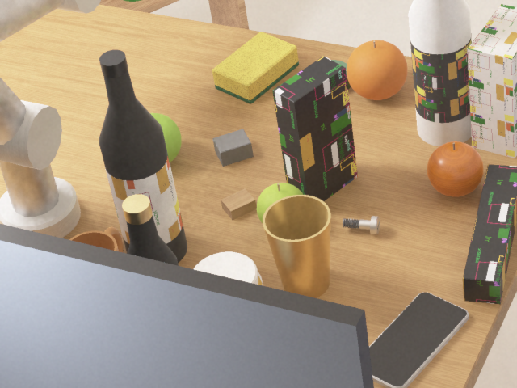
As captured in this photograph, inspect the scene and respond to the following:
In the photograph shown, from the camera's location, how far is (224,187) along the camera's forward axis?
2045mm

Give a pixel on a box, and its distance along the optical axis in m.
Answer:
(494, 84), 1.951 m

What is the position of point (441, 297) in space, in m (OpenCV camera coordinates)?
(0.214, 0.121, 1.850)

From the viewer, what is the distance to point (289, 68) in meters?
2.203

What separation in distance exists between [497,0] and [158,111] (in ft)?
5.355

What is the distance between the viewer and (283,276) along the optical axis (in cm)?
185.5

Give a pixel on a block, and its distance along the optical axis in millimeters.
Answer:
(238, 204), 1994 millimeters

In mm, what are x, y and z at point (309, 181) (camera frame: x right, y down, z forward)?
(64, -16, 1960)

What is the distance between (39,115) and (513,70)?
57.8 centimetres

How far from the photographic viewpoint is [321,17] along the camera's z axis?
3.664 m

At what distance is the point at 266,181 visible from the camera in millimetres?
2043

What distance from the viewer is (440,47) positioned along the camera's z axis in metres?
1.943

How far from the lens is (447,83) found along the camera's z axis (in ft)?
6.497

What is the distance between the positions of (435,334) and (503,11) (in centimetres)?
44.4

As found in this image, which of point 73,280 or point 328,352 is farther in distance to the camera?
point 73,280

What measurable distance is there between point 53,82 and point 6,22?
1.409ft

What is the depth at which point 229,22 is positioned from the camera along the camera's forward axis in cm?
343.1

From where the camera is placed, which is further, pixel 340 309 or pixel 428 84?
pixel 428 84

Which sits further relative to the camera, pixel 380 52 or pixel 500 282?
pixel 380 52
